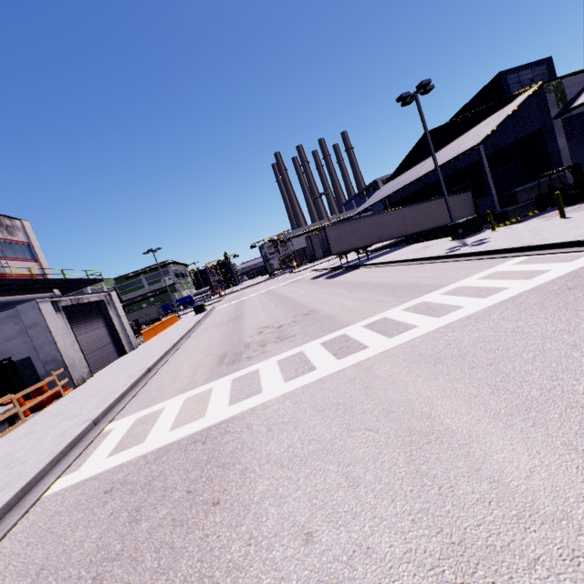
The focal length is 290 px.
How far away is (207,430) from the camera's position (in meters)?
5.97

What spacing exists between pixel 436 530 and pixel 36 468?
8.07m

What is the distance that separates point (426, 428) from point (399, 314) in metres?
5.43

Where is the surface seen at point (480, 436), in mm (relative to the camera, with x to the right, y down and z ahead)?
(2191, 1681, 3395)

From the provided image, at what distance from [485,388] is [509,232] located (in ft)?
45.5

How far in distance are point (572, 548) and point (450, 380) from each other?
103 inches

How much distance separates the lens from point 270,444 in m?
4.70

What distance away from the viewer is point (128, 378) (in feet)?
42.0

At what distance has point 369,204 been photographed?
37312 millimetres

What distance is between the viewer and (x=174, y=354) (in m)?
16.1

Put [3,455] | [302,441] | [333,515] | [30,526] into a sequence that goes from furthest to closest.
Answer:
1. [3,455]
2. [30,526]
3. [302,441]
4. [333,515]

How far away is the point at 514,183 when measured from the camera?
24656mm

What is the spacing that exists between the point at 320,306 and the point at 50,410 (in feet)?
40.8

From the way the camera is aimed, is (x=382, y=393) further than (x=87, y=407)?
No

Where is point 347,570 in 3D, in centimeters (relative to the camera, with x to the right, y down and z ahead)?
(48, 240, 252)

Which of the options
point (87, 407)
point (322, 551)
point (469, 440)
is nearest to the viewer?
point (322, 551)

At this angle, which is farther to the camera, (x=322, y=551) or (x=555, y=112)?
(x=555, y=112)

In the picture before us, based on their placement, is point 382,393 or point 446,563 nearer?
point 446,563

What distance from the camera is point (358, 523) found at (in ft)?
9.50

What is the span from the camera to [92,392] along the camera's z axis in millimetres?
12445

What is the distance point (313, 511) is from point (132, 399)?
30.3ft

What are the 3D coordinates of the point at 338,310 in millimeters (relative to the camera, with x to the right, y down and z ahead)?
(1978, 787, 12289)

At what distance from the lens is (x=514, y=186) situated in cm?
2473
